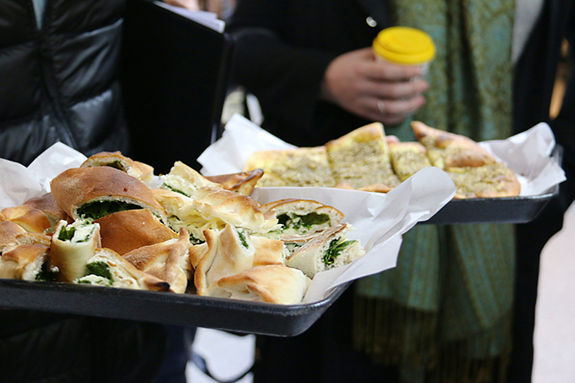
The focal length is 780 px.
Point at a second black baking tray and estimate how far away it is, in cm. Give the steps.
Position in the image: (493, 209)
Endpoints: (420, 222), (557, 194)
Size in the image = √((557 - 420)² + (222 - 194)²) = 140 px
True size ≈ 16.3 cm
Distance from the camera = focal length × true size / size in the image = 780 × 16.3 / 140 = 90.8 cm
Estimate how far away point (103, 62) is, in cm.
101.6
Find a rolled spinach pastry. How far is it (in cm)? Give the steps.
Position in the image: (101, 193)
Endpoints: (52, 188), (163, 209)
Size in the image = √((163 - 52)² + (209 - 188)²) = 113 px
True size ≈ 11.2 cm
Distance from the camera = focal length × true size / size in the image = 780 × 11.2 / 113 = 77.3 cm
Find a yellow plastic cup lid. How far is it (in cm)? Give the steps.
Position in the image: (404, 46)
Endpoints: (374, 41), (435, 50)
Size in the image = √((435 - 374)² + (50 - 41)²) = 62 px
True size ≈ 9.4 cm
Distance from the camera = focal length × true size / size in the image = 780 × 9.4 / 62 = 118.3 cm
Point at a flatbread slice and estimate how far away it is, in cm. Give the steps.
Position in the image: (292, 167)
Endpoints: (243, 166), (331, 169)
Size in the image = √((331 - 243)² + (169 - 166)²) = 88 px
True size ≈ 11.6 cm
Distance from the camera = focal length × true size / size in the image = 780 × 11.6 / 88 = 102.8 cm
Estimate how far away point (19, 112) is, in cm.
91.5
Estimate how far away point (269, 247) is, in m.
0.76
